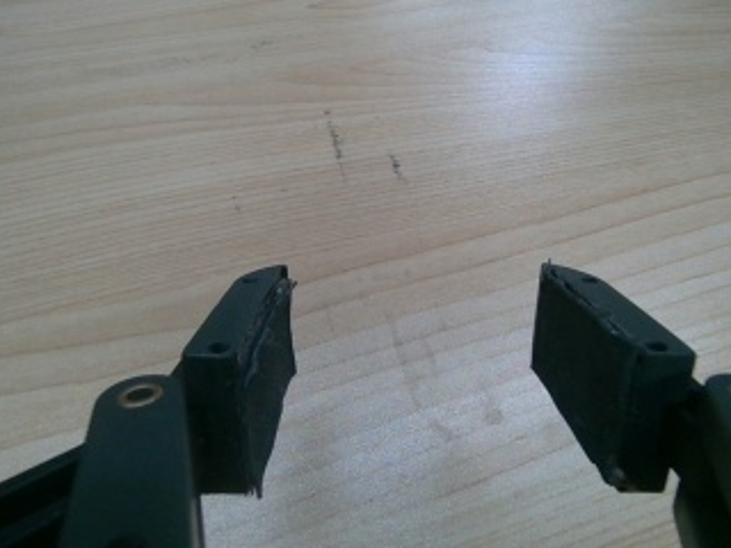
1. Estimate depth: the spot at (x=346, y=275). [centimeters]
Close to 17.4 centimetres.
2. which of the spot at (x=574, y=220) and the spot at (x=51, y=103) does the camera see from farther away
I'd go with the spot at (x=51, y=103).
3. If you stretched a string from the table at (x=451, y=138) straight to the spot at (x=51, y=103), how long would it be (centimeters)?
It comes to 17.6 centimetres.
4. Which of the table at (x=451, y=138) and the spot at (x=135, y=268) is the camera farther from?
I think the table at (x=451, y=138).
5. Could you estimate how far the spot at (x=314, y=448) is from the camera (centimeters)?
14.4 centimetres.
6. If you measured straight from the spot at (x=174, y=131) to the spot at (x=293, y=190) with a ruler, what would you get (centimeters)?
The distance is about 6.1 centimetres.
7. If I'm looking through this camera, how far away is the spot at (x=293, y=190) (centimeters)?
Looks like 19.4 centimetres.
